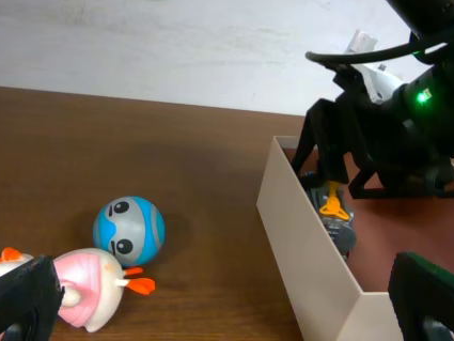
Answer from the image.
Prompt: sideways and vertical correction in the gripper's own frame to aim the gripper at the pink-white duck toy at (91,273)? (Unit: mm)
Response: left: 92; down: 106

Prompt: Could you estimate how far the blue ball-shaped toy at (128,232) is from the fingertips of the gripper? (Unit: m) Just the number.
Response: 0.19

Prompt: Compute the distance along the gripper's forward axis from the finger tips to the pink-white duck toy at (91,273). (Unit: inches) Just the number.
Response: 4

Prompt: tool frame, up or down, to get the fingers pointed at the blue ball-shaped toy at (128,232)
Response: down

